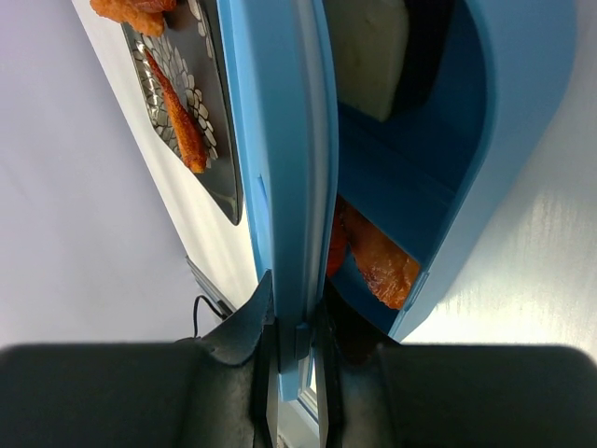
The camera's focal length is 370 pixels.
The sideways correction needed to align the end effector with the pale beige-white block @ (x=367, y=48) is 2 cm right.
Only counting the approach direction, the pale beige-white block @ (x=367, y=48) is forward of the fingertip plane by 3 cm.
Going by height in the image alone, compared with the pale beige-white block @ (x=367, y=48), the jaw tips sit lower.
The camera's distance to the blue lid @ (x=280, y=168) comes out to 7 cm.
